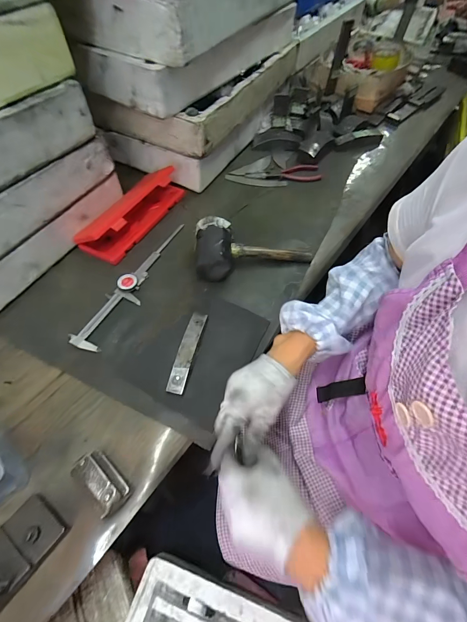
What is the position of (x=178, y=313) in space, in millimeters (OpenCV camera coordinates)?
(-100, 2, 563)

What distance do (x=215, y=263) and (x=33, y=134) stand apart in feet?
1.11

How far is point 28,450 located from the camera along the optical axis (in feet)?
1.46

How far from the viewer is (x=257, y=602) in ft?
1.56

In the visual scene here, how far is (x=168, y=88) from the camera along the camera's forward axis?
56.1cm

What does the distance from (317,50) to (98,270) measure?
3.511ft

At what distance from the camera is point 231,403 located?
1.238 ft

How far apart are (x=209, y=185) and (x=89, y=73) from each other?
32.3 cm

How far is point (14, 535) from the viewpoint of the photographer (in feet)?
1.23

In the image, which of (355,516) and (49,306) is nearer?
(355,516)

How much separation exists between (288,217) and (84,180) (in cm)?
44.2

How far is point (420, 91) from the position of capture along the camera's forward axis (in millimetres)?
1121

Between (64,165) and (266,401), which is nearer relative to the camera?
(266,401)

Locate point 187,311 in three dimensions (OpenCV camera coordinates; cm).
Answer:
(-8.4, -0.2, 56.5)

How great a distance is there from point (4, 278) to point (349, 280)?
1.847 ft

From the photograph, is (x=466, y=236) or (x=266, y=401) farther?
(x=266, y=401)

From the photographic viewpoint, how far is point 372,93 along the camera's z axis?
974 millimetres

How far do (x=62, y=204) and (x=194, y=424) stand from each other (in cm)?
45.4

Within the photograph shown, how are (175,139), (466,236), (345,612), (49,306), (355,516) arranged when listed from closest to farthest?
(466,236), (345,612), (355,516), (49,306), (175,139)

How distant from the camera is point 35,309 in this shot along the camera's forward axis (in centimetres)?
54.9

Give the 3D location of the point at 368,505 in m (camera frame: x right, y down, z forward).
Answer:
(0.181, 0.259, 0.424)

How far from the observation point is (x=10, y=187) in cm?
46.5

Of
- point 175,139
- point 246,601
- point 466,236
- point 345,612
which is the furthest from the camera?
point 175,139
